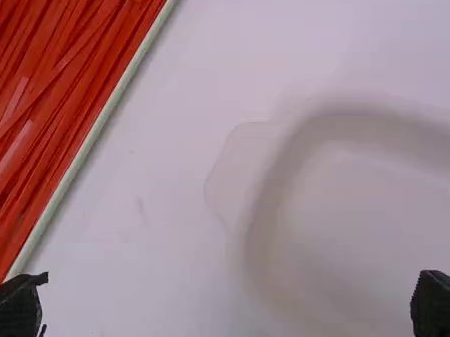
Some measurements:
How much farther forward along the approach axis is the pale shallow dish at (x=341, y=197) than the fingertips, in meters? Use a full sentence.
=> Along where the gripper points, the separation between its tips and the pale shallow dish at (x=341, y=197) is 0.139 meters.
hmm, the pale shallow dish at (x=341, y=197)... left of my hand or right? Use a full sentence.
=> From the hand's current position, the pale shallow dish at (x=341, y=197) is to the right.
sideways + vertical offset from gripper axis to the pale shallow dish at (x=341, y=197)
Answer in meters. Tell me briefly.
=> You'd move 0.071 meters to the right and 0.061 meters down.
